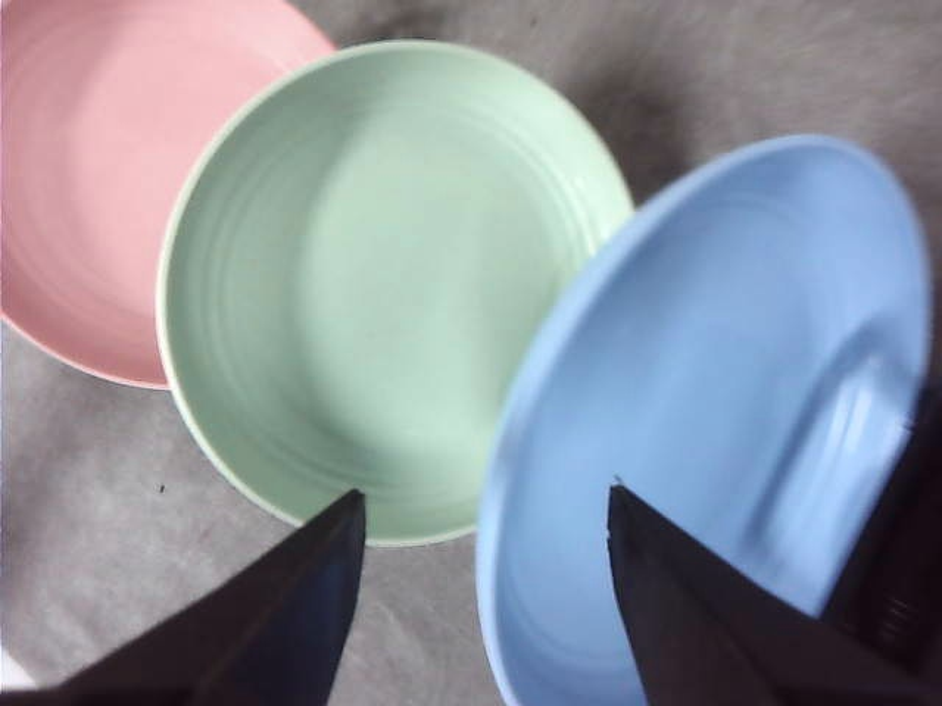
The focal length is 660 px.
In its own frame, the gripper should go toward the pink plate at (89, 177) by 18.6 centimeters left and 3.5 centimeters up.
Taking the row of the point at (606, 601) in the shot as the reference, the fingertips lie above it.
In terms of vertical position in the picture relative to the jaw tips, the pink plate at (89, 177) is further up.
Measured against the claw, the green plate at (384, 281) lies left.
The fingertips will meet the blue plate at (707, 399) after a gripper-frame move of 7.2 centimeters right, 2.0 centimeters down and 9.0 centimeters forward.
